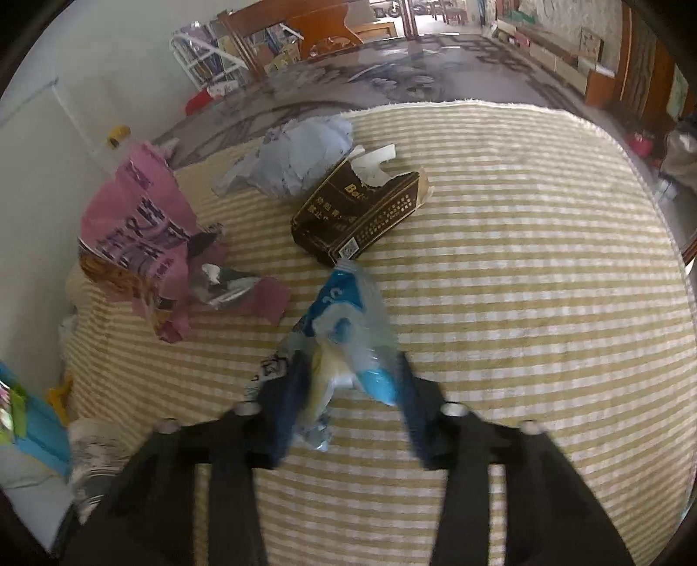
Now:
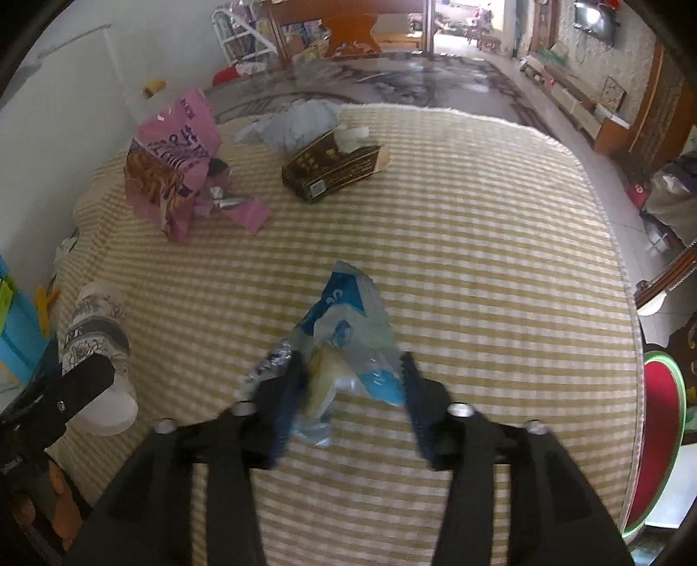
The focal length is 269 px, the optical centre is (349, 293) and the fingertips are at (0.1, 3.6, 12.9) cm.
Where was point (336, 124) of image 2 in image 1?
[350, 147]
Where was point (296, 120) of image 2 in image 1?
[294, 151]
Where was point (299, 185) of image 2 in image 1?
[322, 248]
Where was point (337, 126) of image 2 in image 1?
[351, 150]
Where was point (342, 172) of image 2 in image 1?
[375, 220]
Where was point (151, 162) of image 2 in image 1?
[111, 266]
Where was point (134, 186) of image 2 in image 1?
[106, 288]
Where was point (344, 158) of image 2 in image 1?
[373, 198]
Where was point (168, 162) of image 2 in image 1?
[130, 269]
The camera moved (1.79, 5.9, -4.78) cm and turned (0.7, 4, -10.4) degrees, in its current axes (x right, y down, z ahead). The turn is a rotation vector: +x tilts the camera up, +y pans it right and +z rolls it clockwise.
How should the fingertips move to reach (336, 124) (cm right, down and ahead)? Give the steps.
Match in image 1: (350, 147)
Lens distortion: too large to triangulate
Depth ~ 20.5 cm
Right of the camera ~ -1.1 cm
Down from the camera ~ -15.1 cm
From the fingertips = (right, down, depth) - fingertips = (-1.1, -15.1, 20.5) - (0.1, 3.6, 12.9) = (-1.2, -18.7, 7.6) cm
Between the fingers? no
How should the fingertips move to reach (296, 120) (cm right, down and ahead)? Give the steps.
Match in image 1: (294, 151)
Lens distortion: too large to triangulate
Depth ~ 20.0 cm
Right of the camera ~ -4.7 cm
Down from the camera ~ -15.4 cm
From the fingertips = (right, down, depth) - fingertips = (-4.7, -15.4, 20.0) - (0.1, 3.6, 12.9) = (-4.8, -19.0, 7.1) cm
Between the fingers? no
